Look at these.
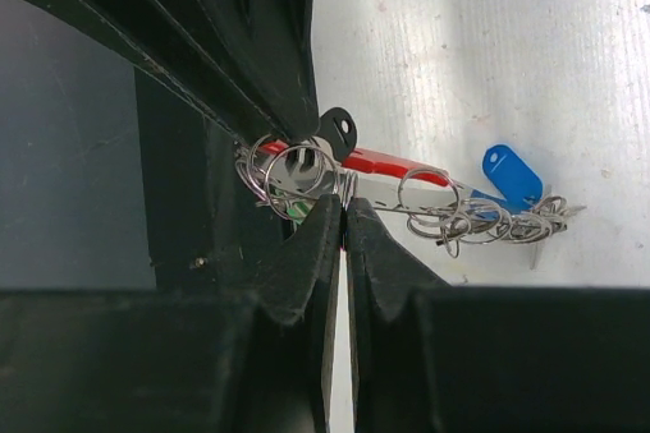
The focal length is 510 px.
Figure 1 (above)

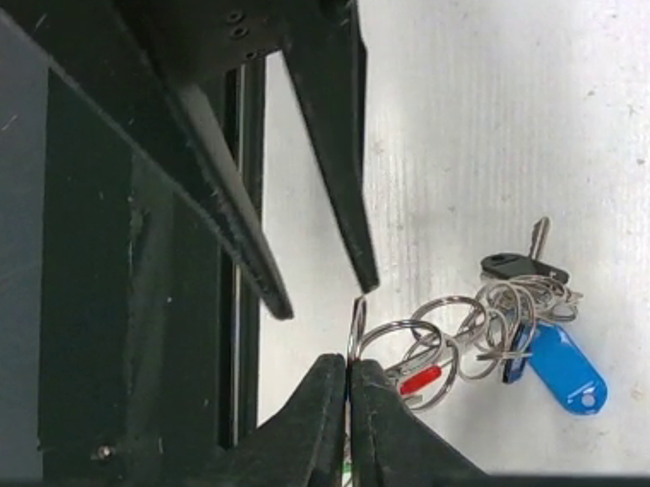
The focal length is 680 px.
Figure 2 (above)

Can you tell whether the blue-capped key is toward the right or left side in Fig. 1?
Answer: Right
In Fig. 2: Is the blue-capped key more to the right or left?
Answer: Right
